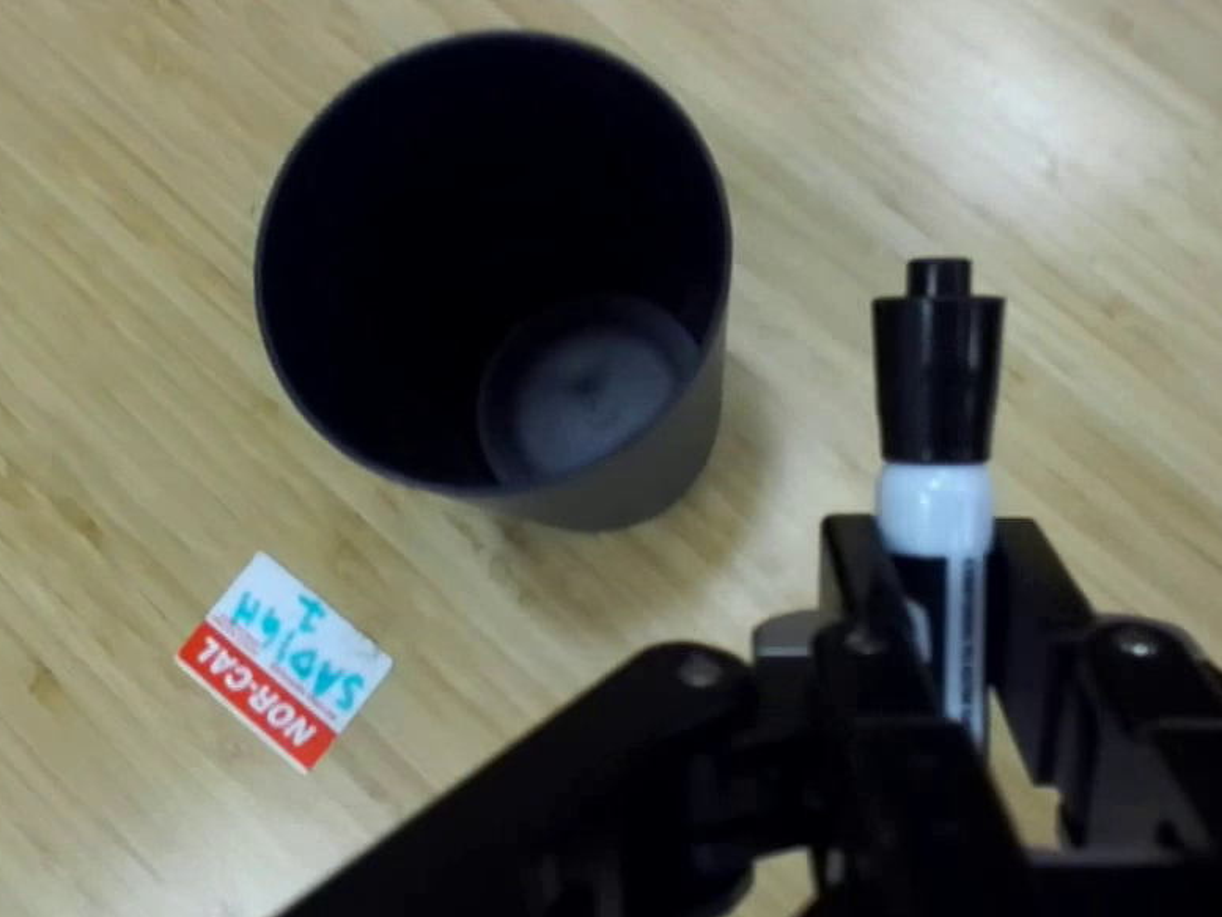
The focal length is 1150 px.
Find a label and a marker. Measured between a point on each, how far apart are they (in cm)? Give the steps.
Label: at (280, 655), depth ≈ 31.8 cm
Marker: at (938, 324), depth ≈ 15.2 cm
Offset in the image plane ≈ 16.8 cm
Depth offset = 31.8 - 15.2 = 16.6 cm
Straight-line distance = √(offset in the image plane² + depth offset²) = √(16.8² + 16.6²) = 23.6 cm
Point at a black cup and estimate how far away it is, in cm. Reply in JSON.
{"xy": [497, 222], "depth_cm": 27.1}
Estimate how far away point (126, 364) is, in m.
0.335
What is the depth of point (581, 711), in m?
0.113
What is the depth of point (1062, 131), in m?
0.324
